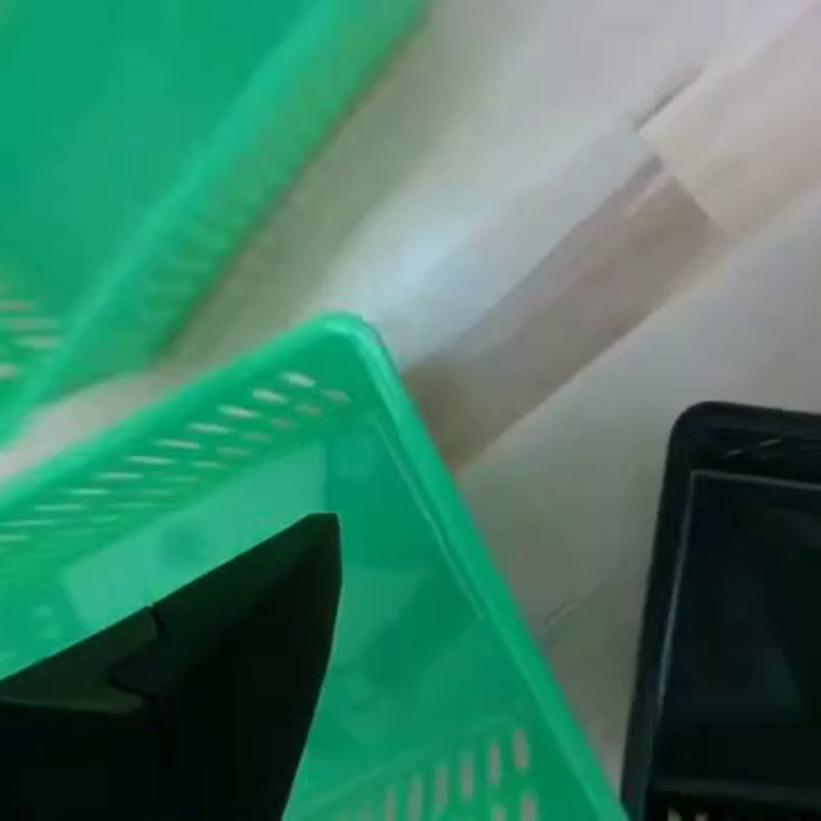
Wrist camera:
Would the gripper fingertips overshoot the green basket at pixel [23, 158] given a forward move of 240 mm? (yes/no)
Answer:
yes
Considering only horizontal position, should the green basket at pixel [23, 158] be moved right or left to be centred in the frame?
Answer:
right
